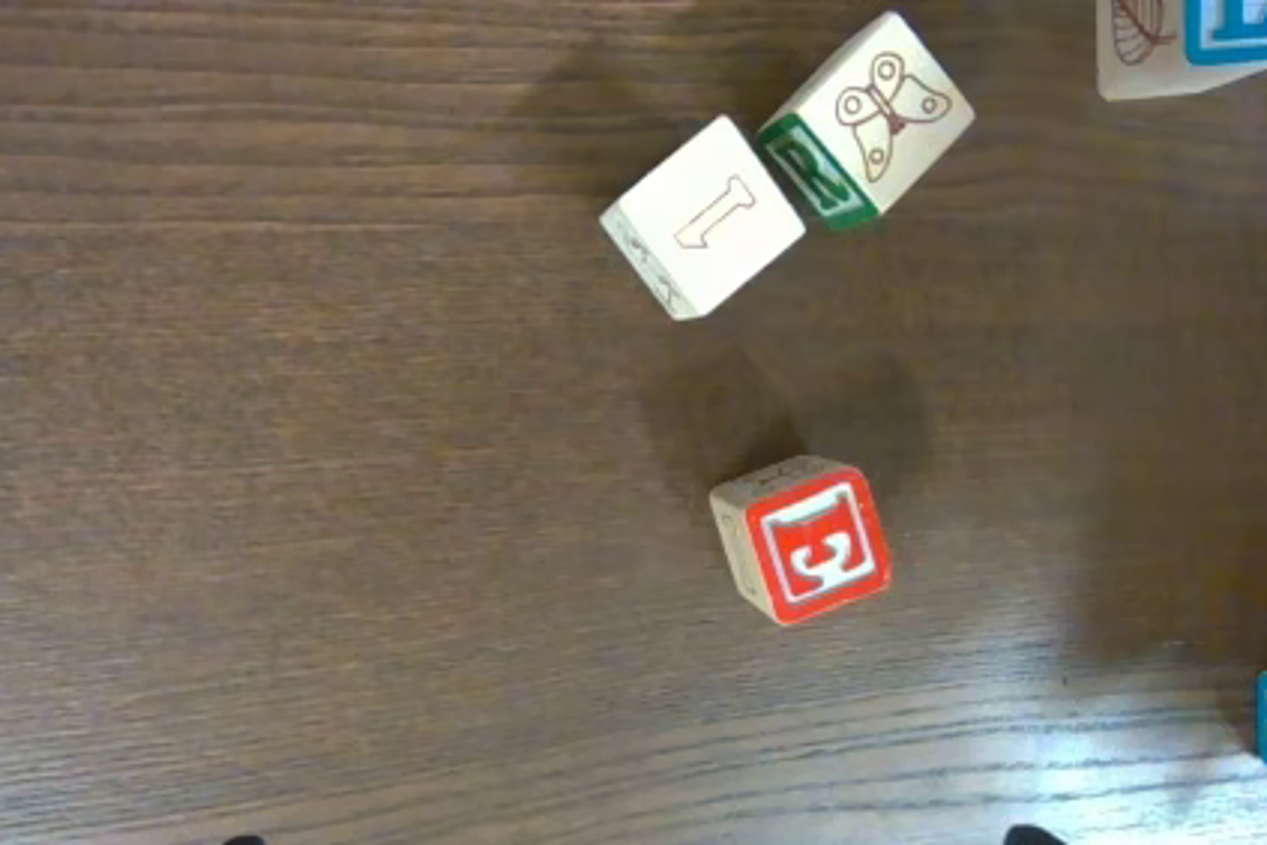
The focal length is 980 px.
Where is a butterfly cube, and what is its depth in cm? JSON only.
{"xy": [864, 130], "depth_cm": 20.8}
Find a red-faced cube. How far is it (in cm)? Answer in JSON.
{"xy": [798, 519], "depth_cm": 22.1}
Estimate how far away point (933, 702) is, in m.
0.271
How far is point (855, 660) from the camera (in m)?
0.264
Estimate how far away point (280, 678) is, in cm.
23.6
